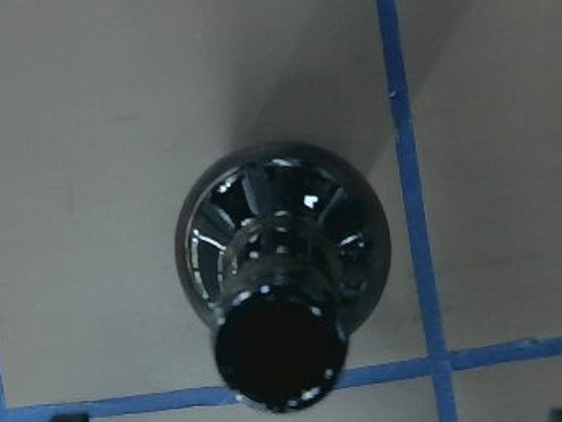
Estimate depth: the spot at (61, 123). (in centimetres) The estimated depth of the spot at (61, 123) from the camera is 39.4 cm.
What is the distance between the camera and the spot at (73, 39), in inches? The estimated depth of the spot at (73, 39) from the camera is 15.3 in.
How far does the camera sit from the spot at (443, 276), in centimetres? The spot at (443, 276) sits 40.2 cm from the camera.
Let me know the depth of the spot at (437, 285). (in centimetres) Looking through the camera, the spot at (437, 285) is about 40.2 cm away.
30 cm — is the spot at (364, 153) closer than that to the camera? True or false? false
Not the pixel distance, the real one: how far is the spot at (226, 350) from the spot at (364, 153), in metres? In the real scene, the spot at (226, 350) and the spot at (364, 153) are separated by 0.256 m, point to point.
